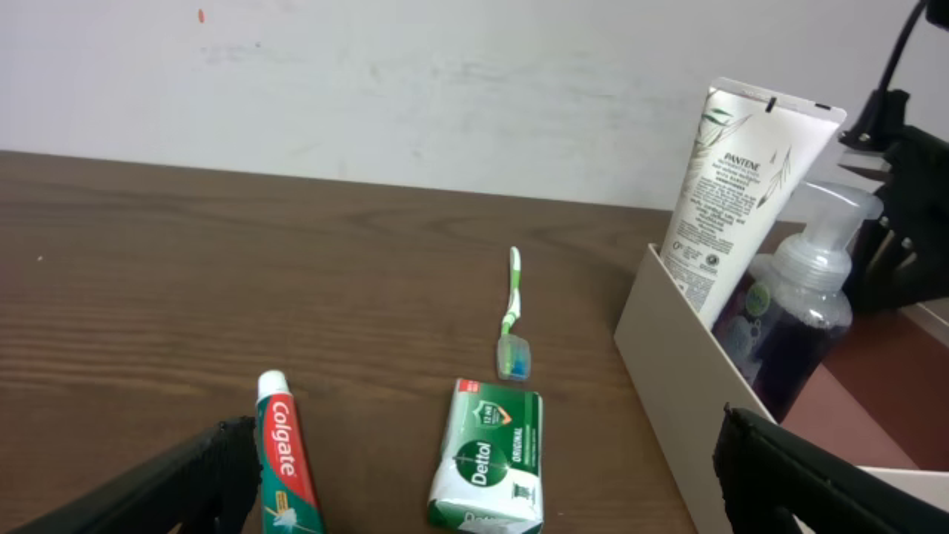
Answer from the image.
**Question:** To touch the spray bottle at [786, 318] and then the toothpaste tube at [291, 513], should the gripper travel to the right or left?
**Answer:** left

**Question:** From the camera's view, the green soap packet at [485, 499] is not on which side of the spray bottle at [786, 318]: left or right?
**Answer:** right

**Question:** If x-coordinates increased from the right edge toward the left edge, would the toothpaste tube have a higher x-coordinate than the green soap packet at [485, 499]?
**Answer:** yes

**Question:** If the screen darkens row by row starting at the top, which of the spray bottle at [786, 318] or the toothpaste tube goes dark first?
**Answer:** the spray bottle

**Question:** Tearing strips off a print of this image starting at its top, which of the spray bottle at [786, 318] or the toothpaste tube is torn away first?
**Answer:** the spray bottle

